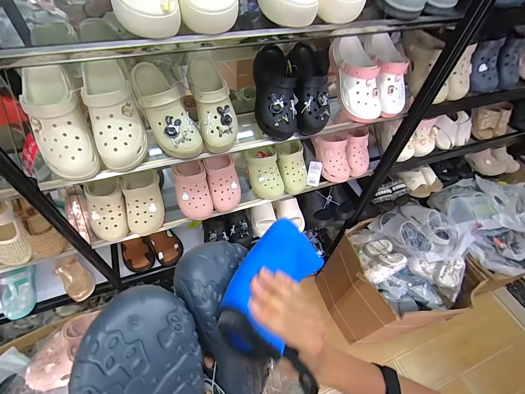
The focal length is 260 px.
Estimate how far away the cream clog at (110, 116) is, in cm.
59.0
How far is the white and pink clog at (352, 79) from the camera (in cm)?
75.4
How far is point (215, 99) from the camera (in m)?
0.596
